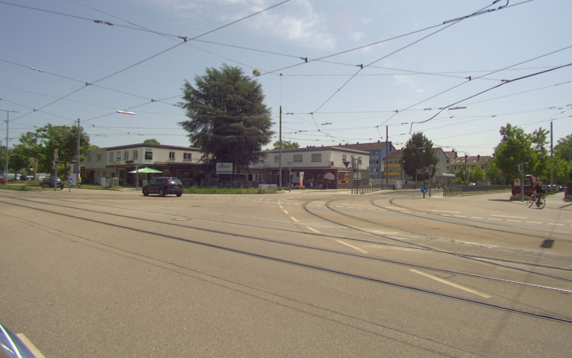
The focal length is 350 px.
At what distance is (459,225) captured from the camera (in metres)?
12.3

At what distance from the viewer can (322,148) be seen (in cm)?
5897

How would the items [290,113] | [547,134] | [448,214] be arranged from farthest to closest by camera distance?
[547,134], [290,113], [448,214]

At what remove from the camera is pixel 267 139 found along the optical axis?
183 ft

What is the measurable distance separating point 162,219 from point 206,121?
37845 millimetres

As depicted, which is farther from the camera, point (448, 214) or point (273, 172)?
point (273, 172)

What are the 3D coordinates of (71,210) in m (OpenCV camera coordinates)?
(-9.61, 1.36, 15.48)

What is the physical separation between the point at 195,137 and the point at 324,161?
22014mm

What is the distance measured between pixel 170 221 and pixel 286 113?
10325 millimetres

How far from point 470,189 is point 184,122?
4022 centimetres

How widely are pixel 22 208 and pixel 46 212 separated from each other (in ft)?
8.24

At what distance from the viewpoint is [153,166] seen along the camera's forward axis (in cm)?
5746

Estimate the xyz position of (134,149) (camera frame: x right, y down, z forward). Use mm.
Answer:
(-25336, -4756, 57616)

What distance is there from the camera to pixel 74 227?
10216 millimetres

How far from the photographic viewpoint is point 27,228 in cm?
967

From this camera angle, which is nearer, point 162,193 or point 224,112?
point 162,193

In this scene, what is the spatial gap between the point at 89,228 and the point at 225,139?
39.0 metres

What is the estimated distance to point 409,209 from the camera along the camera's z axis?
65.7ft

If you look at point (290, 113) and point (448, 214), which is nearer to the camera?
point (448, 214)

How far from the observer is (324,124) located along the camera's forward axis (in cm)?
4341

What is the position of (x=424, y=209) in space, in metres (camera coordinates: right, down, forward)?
(8.12, 1.71, 20.41)

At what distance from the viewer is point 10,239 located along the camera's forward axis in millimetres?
7843

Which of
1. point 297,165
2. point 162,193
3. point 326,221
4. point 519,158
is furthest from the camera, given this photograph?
point 297,165
